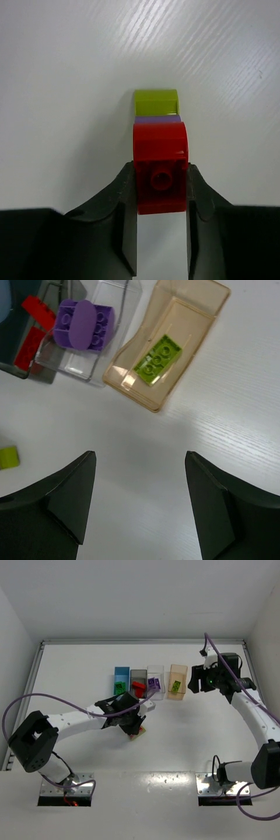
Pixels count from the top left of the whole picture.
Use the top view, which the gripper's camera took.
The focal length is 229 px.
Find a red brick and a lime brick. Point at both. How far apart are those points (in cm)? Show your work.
Red brick: pixel (160, 154), depth ≈ 13.1 cm
Lime brick: pixel (155, 102), depth ≈ 16.3 cm
Offset in the image plane ≈ 3.5 cm
Depth offset = 16.3 − 13.1 = 3.2 cm
Straight-line distance = √(offset in the image plane² + depth offset²) = √(3.5² + 3.2²) = 4.7 cm
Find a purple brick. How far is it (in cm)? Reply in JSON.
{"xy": [156, 119], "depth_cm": 14.9}
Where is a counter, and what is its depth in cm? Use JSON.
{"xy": [266, 87], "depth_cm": 18.8}
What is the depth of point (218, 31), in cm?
16.9
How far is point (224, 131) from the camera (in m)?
0.196
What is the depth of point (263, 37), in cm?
17.5
